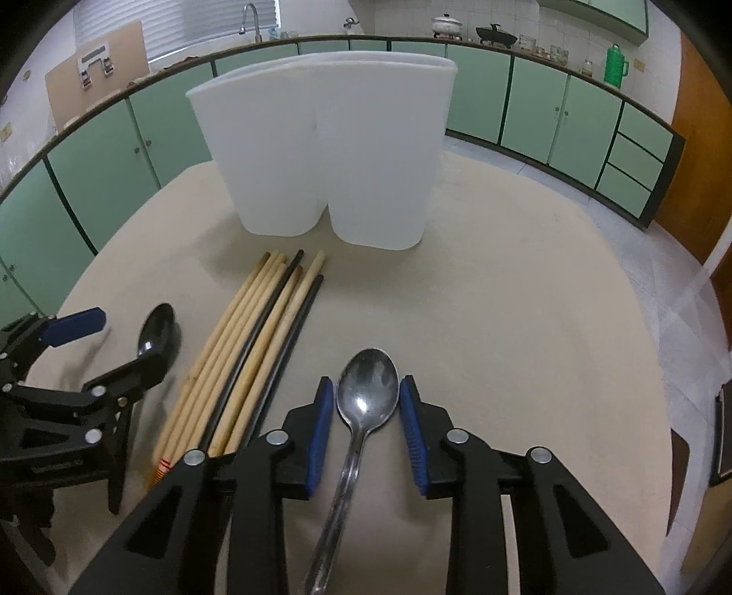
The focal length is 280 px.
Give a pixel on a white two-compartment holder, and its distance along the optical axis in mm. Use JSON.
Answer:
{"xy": [330, 160], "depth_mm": 125}

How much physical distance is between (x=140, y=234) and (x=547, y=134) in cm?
192.1

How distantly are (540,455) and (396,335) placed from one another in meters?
0.094

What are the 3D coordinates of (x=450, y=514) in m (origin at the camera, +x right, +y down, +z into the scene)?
(0.036, 0.084, 0.092)

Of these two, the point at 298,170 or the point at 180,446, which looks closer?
the point at 180,446

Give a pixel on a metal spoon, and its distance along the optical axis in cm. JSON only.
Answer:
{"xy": [367, 393], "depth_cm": 12.3}

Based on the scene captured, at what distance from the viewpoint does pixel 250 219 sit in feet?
0.586

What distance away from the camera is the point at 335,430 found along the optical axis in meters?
0.117

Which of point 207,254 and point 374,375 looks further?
point 207,254

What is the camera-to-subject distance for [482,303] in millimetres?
155

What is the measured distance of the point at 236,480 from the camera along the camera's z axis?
0.058 m

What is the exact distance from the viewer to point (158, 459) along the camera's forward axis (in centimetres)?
10.1

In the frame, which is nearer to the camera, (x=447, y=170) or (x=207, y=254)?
(x=207, y=254)

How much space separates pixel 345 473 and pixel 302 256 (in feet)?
0.442

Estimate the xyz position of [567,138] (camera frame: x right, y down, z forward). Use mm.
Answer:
(1192, -1025, 1102)

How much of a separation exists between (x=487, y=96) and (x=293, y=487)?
6.600ft

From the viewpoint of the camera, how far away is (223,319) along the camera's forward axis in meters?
0.153

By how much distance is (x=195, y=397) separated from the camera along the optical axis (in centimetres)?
12.4

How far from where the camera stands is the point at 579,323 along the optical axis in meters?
0.142
